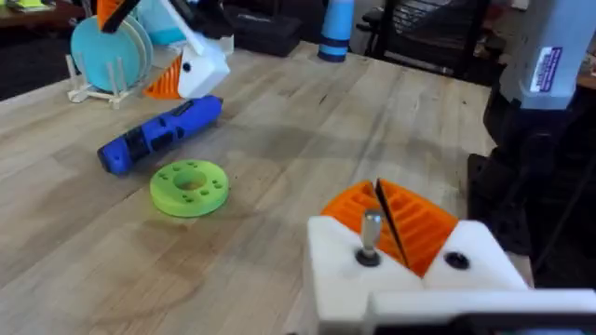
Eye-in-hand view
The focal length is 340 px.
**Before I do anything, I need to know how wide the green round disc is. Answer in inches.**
3.4

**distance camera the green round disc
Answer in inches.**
16.2

